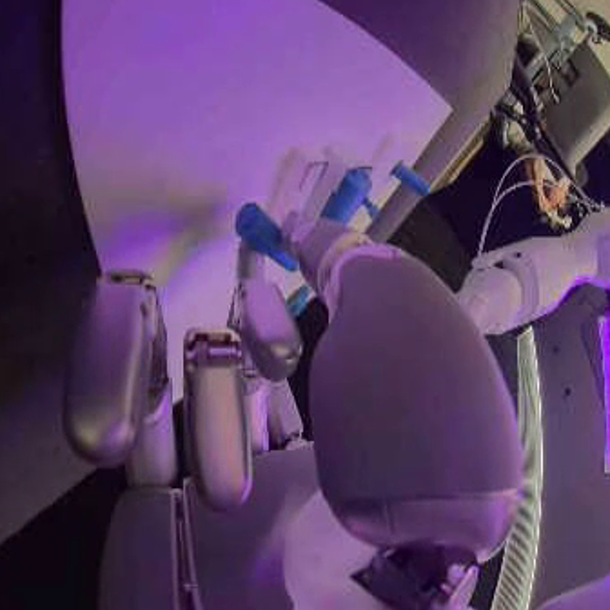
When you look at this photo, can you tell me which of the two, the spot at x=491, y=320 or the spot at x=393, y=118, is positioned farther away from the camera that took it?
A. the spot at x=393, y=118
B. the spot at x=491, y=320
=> B.
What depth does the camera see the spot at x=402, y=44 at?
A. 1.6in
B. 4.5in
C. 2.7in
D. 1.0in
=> B.
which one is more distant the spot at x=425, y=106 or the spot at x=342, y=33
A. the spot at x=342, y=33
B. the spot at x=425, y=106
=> B.
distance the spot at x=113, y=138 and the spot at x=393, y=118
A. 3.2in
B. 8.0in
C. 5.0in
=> B.
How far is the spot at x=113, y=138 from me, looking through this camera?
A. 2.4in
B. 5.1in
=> A.
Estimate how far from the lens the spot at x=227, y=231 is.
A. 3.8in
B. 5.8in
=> B.
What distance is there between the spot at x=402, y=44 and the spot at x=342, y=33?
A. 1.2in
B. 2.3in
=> B.
